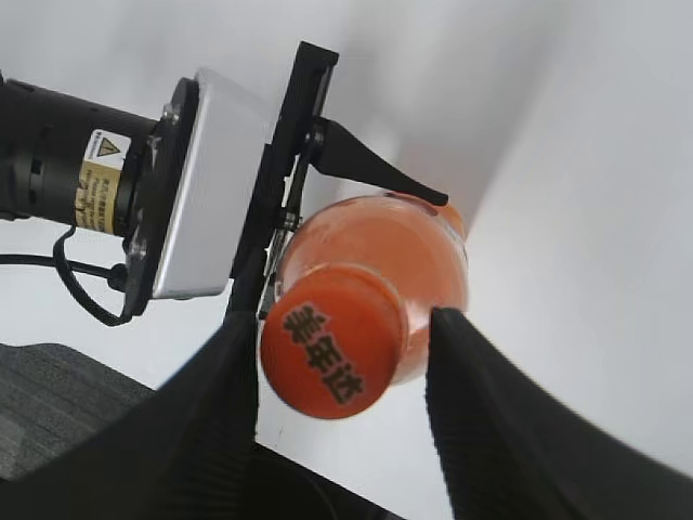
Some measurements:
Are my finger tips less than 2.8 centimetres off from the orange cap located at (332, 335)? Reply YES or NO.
YES
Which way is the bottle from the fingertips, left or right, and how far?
Right: 0.5 centimetres
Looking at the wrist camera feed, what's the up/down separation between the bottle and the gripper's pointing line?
Up: 1.8 centimetres
